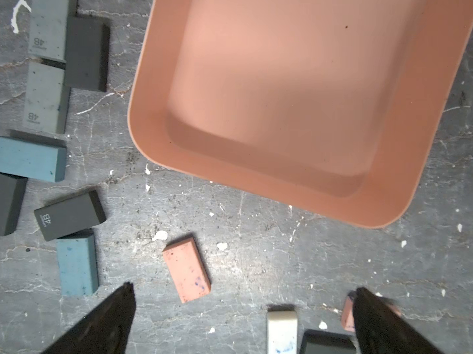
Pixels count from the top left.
From the end effector's own viewpoint, up or down to point at the blue eraser at (25, 158)?
Up, toward the blue eraser at (25, 158).
From the end effector's own viewpoint, up or down to point at the white eraser at (281, 319)?
Down, toward the white eraser at (281, 319).
to reach the teal eraser at (76, 246) do the jaws go right? (Y/N)
N
How far do I need to slide sideways to line up with the blue eraser at (25, 158) (inches)?
6.5 in left, more or less.
